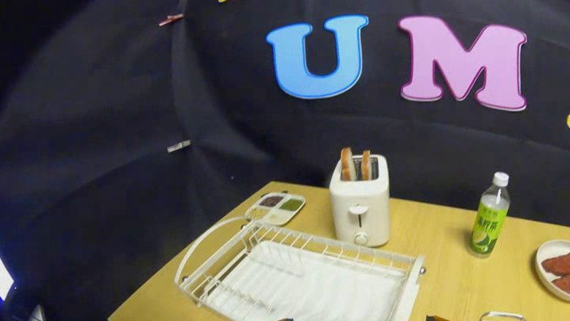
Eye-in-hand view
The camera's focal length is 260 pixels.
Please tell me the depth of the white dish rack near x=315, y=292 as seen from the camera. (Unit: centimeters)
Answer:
Its depth is about 41.0 cm.
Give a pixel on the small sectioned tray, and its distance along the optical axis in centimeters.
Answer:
x=276, y=206, 74.5 cm
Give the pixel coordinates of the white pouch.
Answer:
There isn't a white pouch in this view.
